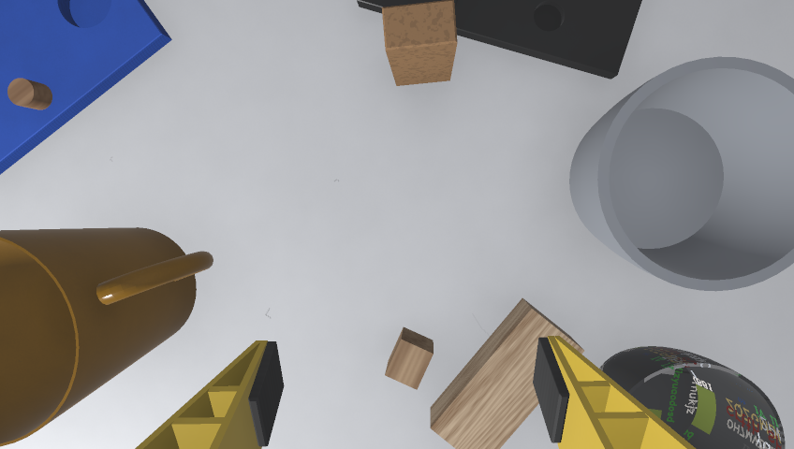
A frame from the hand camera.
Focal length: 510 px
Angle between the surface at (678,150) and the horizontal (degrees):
0
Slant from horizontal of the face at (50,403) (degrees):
87
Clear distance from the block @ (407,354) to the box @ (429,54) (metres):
0.14
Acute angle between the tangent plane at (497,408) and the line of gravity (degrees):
90
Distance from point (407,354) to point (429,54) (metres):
0.16
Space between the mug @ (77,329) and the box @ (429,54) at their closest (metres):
0.13
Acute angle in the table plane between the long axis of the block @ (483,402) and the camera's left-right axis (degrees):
51
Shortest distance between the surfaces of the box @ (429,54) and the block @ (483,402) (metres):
0.13
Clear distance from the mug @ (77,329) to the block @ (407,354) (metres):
0.11
